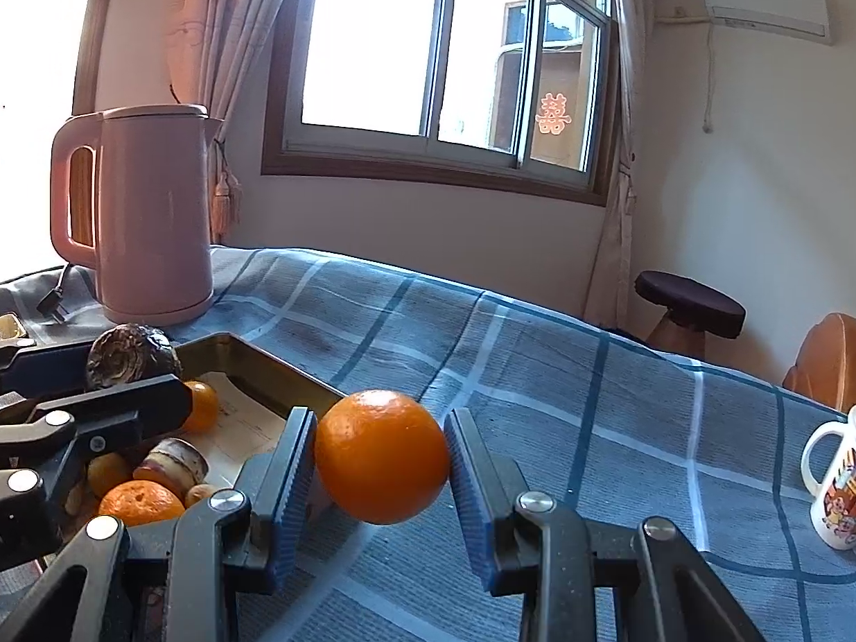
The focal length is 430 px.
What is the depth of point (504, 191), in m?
1.638
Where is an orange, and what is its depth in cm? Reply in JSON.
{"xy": [381, 453], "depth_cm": 10.0}
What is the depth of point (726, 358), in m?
1.683
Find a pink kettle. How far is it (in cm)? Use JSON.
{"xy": [150, 255], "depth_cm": 39.0}
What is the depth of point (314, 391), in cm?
27.0
